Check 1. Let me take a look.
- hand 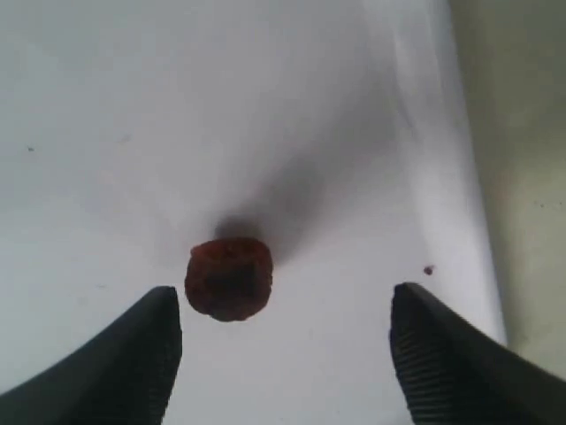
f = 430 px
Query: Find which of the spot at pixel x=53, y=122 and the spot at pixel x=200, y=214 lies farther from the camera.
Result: spot at pixel x=200, y=214
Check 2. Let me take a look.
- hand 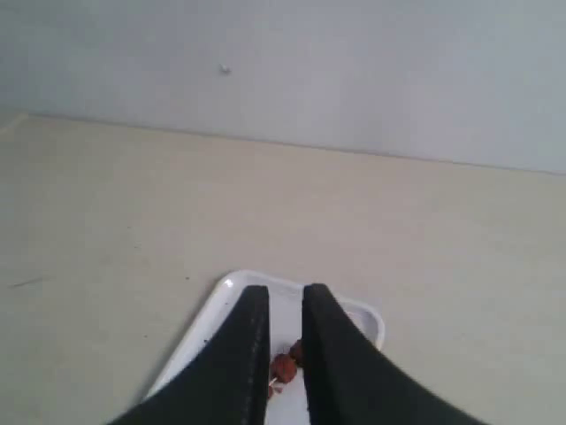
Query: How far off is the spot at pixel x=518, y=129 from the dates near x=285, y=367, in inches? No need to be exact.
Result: 16
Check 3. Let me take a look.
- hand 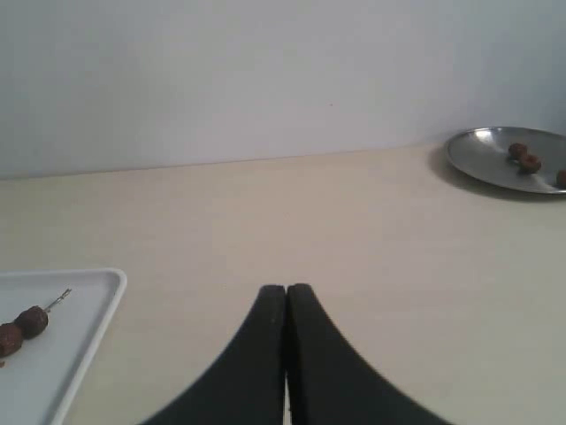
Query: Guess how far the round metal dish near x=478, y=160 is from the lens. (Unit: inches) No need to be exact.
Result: 25
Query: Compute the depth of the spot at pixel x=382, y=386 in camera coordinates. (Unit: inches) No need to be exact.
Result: 3
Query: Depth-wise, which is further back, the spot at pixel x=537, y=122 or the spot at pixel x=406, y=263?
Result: spot at pixel x=537, y=122
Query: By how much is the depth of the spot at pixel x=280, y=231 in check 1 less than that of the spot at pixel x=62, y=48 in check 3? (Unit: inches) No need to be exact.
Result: 18
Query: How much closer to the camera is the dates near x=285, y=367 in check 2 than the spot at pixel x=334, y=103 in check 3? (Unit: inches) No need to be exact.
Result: 9
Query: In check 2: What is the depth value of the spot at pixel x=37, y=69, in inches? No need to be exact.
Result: 33
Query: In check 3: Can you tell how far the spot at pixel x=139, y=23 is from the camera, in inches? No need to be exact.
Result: 23
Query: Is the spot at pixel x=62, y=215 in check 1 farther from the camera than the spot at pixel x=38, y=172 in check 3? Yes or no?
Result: no
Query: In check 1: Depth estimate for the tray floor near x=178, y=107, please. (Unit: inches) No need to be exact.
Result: 5
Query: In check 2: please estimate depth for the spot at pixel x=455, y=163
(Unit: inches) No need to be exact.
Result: 25
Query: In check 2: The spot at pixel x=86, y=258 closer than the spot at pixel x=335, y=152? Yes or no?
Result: yes
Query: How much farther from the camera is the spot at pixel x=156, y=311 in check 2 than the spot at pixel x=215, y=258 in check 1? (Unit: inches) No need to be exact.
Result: 15
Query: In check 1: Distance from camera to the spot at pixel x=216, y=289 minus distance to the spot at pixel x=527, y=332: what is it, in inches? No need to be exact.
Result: -3
